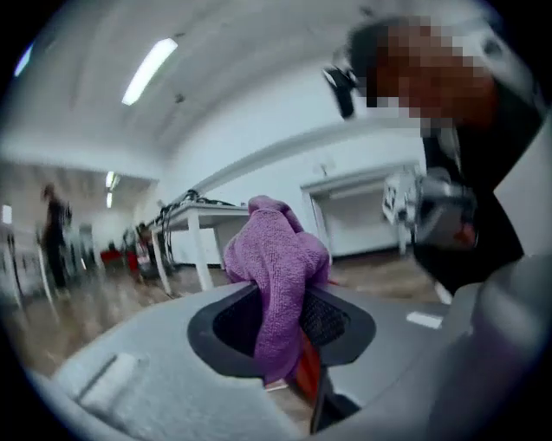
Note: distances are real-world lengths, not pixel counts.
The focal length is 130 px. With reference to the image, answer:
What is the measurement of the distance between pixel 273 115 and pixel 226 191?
1.238m

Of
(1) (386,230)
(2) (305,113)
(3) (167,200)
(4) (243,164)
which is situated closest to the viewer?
(1) (386,230)

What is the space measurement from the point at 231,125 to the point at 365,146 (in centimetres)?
184.0

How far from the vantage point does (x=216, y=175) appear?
6.068ft

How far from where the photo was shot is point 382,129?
3.260 feet

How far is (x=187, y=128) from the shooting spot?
7.430ft

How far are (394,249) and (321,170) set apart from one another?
1.083 metres

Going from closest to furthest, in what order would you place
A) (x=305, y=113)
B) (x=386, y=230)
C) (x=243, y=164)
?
(x=386, y=230), (x=305, y=113), (x=243, y=164)

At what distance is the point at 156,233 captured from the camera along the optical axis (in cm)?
107.5

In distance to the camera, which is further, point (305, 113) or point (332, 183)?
point (305, 113)

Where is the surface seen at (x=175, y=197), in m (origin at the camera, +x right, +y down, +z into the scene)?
(-2.096, -0.460, 2.349)

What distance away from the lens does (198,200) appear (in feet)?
3.450

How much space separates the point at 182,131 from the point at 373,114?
3544 millimetres

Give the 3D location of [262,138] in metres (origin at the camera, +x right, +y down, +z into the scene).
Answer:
(-0.174, -1.015, 1.458)

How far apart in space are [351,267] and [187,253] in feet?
9.661

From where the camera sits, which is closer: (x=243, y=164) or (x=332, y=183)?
(x=332, y=183)

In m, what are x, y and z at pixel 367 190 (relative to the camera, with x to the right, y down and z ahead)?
(0.580, -0.190, 0.719)

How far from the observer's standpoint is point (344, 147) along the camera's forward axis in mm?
1187

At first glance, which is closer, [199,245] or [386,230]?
[199,245]

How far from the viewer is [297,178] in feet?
4.639

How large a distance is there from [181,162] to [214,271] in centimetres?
227.8

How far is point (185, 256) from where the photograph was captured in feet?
8.278

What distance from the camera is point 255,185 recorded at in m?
1.658
